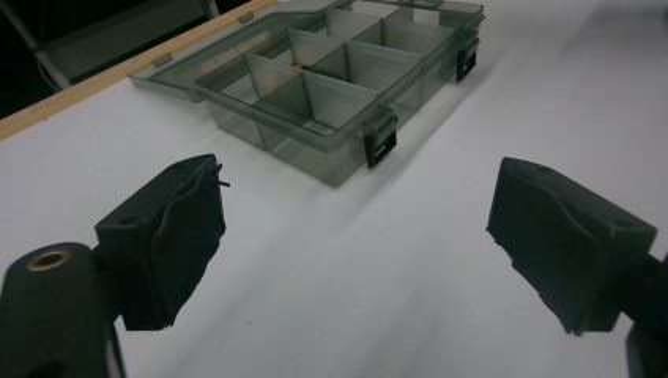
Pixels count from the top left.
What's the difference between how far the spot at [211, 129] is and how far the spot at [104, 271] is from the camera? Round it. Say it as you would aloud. Twenty-one centimetres
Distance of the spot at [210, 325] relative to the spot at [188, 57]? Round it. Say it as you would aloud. Thirty centimetres
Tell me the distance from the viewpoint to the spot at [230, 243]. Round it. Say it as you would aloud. Nineteen centimetres
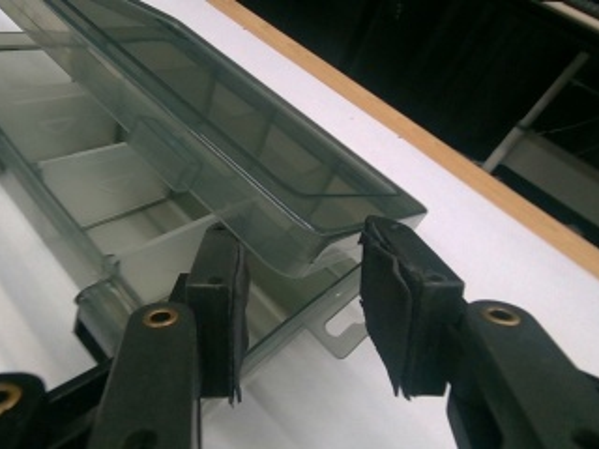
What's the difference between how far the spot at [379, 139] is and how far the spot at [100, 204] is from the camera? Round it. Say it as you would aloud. Seventeen centimetres
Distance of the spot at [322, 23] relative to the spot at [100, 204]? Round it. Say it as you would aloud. One hundred forty-three centimetres
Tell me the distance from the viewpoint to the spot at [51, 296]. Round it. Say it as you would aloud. Fifteen centimetres
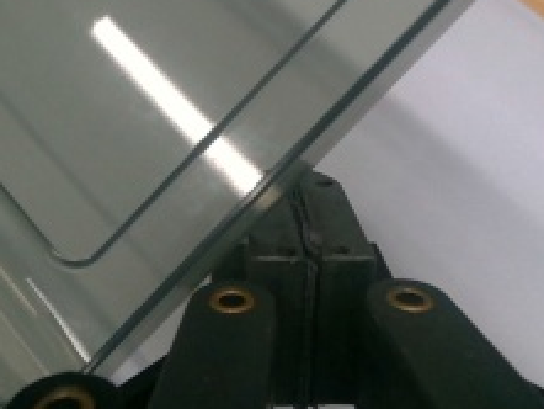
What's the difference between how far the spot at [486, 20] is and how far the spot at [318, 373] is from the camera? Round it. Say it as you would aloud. Seven centimetres
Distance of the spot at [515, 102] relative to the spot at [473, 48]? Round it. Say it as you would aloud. Two centimetres
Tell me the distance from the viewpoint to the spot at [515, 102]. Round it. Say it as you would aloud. Fourteen centimetres
